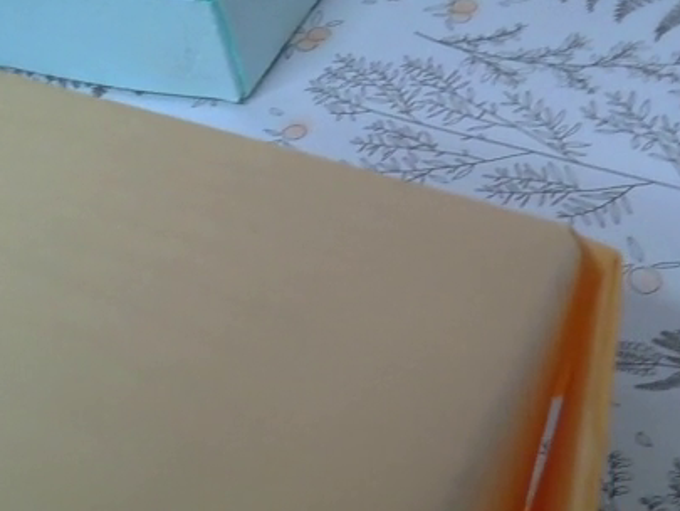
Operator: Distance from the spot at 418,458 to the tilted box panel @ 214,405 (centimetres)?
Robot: ~2.4 cm.
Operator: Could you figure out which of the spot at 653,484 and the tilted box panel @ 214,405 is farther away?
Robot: The spot at 653,484.
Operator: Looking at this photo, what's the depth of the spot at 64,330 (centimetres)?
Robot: ~8.7 cm.
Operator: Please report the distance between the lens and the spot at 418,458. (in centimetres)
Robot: ~7.1 cm.
